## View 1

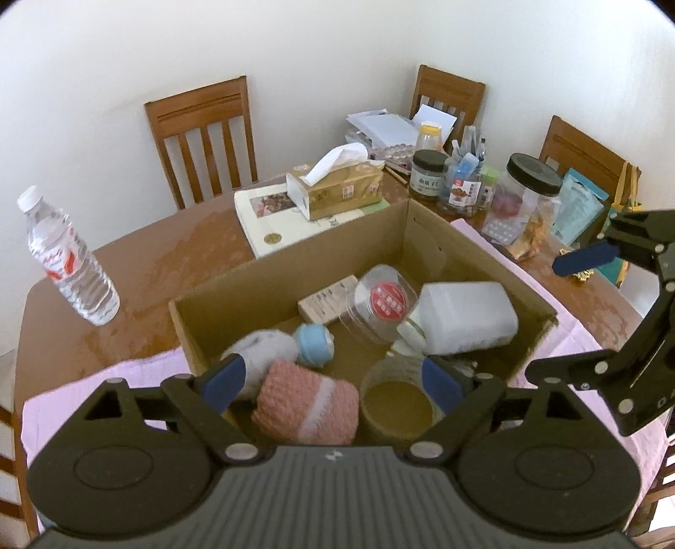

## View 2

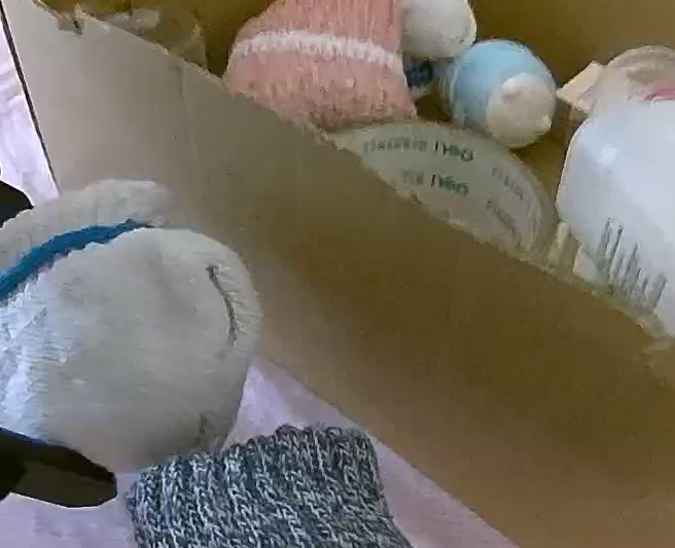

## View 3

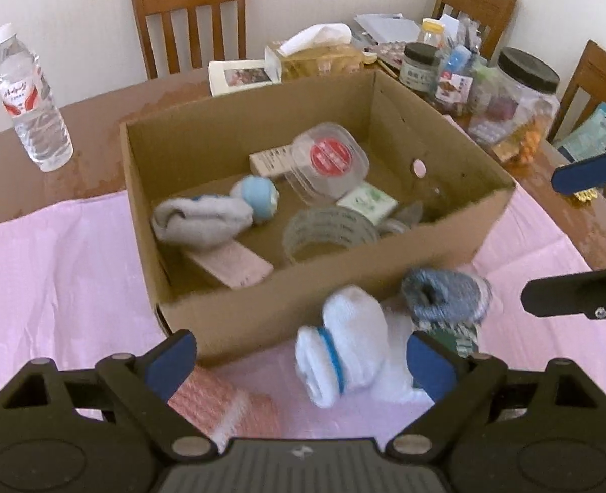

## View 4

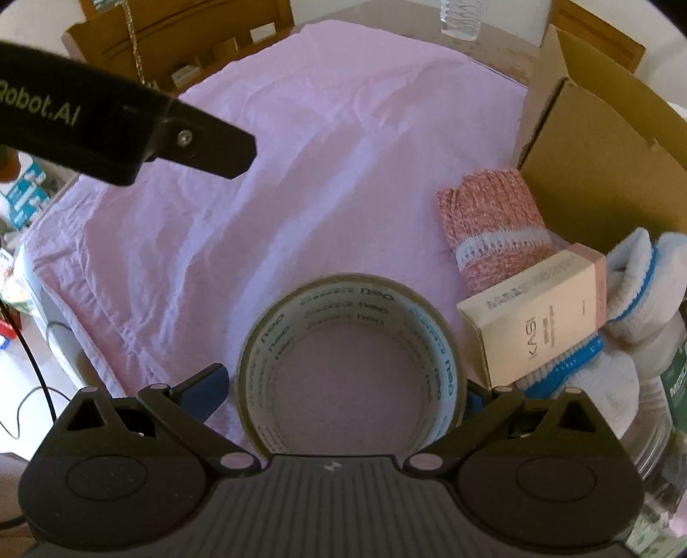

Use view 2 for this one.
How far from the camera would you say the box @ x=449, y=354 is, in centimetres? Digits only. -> 16.0
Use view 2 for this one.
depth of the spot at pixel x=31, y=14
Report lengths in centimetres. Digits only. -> 21.8
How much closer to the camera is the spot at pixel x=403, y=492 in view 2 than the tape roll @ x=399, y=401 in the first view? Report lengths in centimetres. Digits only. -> 8.8
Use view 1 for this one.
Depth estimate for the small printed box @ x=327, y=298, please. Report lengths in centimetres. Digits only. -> 36.3
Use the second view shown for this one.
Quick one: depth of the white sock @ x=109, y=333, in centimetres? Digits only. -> 15.3
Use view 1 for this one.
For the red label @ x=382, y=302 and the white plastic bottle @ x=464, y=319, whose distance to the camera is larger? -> red label
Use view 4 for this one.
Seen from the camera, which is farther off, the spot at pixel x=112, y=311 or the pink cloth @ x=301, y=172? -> pink cloth @ x=301, y=172
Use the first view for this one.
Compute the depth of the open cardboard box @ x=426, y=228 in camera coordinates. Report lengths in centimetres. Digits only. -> 35.6
